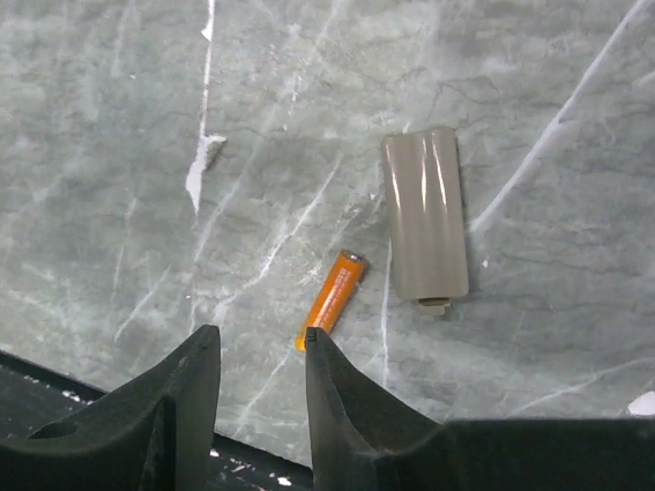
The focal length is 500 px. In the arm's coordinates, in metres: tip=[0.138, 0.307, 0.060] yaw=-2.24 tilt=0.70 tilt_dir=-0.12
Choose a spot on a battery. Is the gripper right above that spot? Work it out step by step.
Battery: at (350, 266)
Spot straight below the gripper: (318, 283)
Gap right in the image ≈ 0.014 m
Gap up in the image ≈ 0.010 m
Image right, in the arm's axes = (cos(yaw), sin(yaw)) = (cos(-2.24), sin(-2.24)) = (-0.620, -0.784)
Image up, in the arm's axes = (-sin(yaw), cos(yaw)) = (0.784, -0.620)
Move = gap right × image right + gap up × image up = 0.014 × (-0.620, -0.784) + 0.010 × (0.784, -0.620) = (-0.001, -0.017) m
Target = tip + move = (0.138, 0.307) + (-0.001, -0.017) = (0.137, 0.290) m
Length of the move = √((-0.001)² + (-0.017)²) = 0.017 m
Lined up (within 0.02 m)? 0.017 < 0.02, so yes
